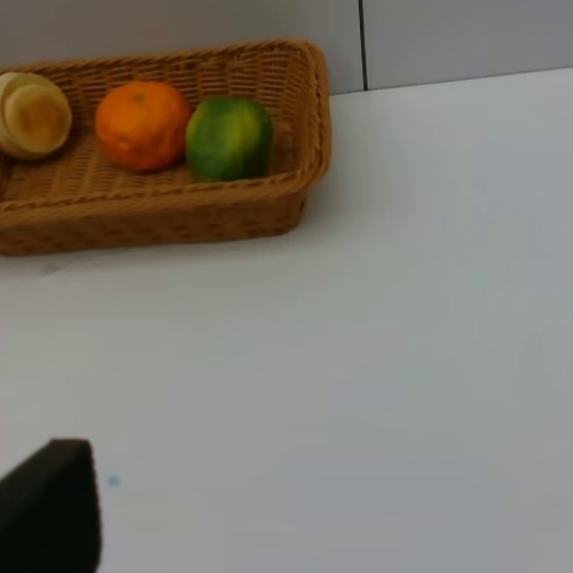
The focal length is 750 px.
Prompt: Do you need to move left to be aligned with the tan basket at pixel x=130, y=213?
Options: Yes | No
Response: Yes

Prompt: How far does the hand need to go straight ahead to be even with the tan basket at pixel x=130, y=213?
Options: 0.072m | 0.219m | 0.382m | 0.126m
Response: 0.382m

